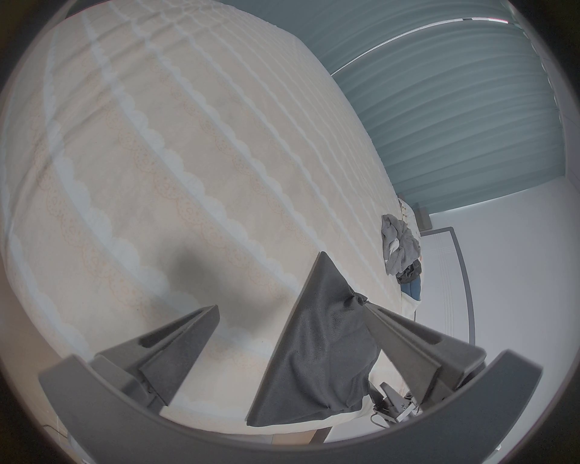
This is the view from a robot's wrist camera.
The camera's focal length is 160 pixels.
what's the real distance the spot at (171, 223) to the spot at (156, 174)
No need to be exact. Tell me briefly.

It comes to 43 millimeters.

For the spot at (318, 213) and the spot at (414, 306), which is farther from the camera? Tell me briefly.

The spot at (414, 306), it's more distant.

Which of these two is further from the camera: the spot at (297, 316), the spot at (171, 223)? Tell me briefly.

The spot at (297, 316), it's more distant.

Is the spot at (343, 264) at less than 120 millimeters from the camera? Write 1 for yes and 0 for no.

0

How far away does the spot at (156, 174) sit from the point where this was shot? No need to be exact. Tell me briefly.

That's 99 millimeters.

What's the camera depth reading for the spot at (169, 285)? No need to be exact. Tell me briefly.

Depth: 94 millimeters.

